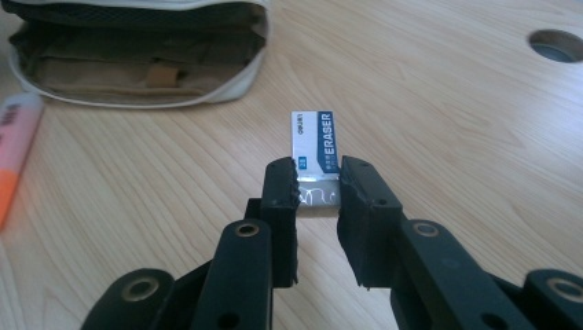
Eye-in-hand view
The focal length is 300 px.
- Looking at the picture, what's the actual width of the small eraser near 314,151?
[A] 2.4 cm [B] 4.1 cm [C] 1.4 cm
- C
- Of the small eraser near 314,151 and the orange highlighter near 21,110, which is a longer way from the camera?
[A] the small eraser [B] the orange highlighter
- B
